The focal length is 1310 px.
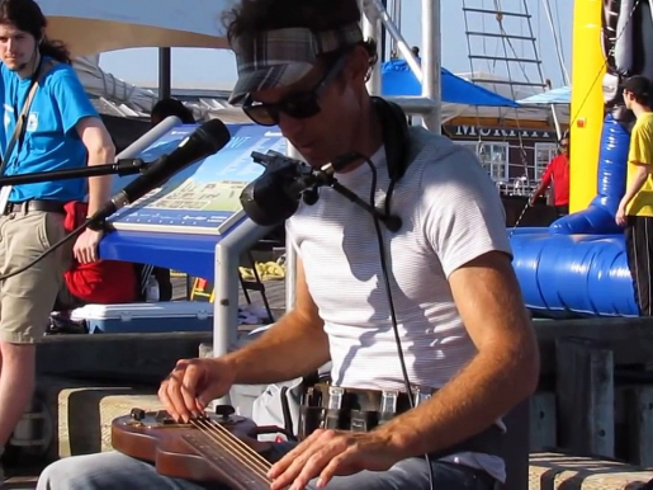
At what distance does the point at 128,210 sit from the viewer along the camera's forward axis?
175 inches

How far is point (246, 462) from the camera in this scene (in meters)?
2.21

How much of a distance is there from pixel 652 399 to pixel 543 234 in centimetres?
531

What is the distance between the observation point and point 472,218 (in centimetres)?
230

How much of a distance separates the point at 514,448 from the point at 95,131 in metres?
2.38

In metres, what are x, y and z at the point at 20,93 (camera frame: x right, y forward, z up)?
(-1.08, 4.64, 0.54)

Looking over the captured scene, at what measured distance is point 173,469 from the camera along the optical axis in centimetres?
225

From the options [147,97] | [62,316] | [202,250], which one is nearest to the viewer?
[202,250]

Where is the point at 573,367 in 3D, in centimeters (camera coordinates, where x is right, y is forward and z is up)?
(88, 468, -44)

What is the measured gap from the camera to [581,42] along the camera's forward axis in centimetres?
1098

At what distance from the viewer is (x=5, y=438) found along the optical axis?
4.51m

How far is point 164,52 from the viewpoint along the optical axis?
9.72m

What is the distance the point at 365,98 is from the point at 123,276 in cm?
240

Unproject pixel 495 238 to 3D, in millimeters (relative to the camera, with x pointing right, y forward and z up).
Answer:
(292, 2272, 12)

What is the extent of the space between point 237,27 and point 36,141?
7.26ft

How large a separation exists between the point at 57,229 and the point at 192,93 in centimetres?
2940

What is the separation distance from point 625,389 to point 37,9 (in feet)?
8.60

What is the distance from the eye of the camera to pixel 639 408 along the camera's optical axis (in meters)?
5.08

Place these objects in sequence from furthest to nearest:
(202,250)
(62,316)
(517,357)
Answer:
1. (62,316)
2. (202,250)
3. (517,357)

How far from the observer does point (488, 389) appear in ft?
7.08

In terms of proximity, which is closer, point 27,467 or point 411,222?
point 411,222

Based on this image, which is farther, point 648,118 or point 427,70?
point 648,118

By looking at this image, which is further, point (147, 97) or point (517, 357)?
point (147, 97)
